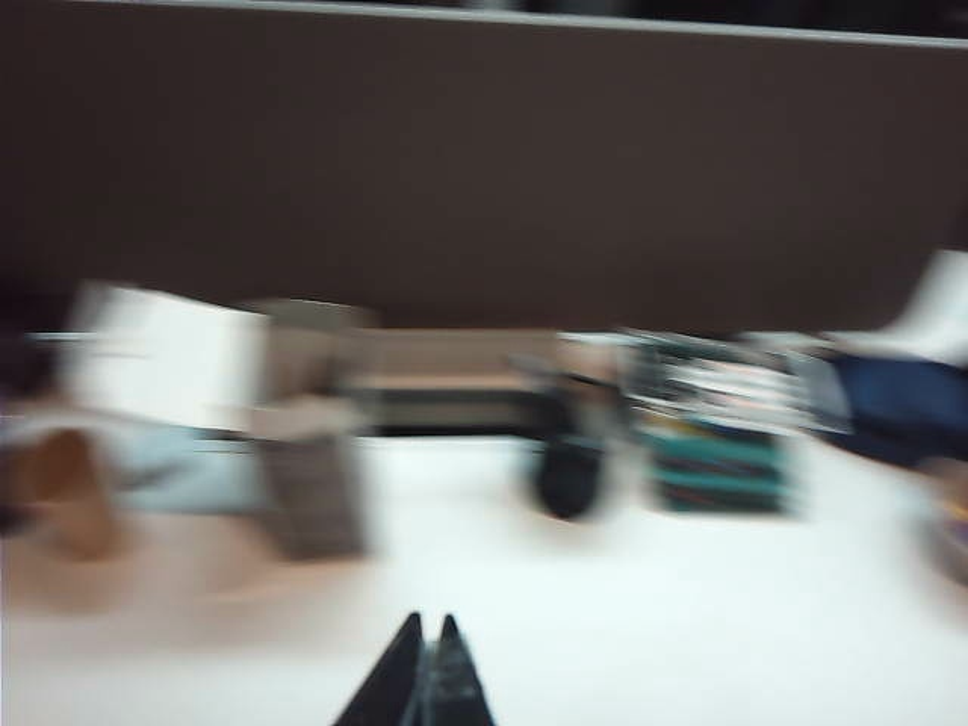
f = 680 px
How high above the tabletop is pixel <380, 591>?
approximately 0.0 inches
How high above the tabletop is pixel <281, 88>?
approximately 11.5 inches
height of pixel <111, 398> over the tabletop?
approximately 7.5 inches
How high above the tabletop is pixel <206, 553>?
approximately 0.0 inches
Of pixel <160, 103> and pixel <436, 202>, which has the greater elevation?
pixel <160, 103>
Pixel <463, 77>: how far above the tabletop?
approximately 12.1 inches
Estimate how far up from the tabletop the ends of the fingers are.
approximately 16.6 inches
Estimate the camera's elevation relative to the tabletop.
approximately 20.3 inches
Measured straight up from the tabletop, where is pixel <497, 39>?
approximately 13.3 inches
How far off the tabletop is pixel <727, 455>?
approximately 1.6 inches
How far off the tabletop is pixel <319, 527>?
approximately 2.2 inches
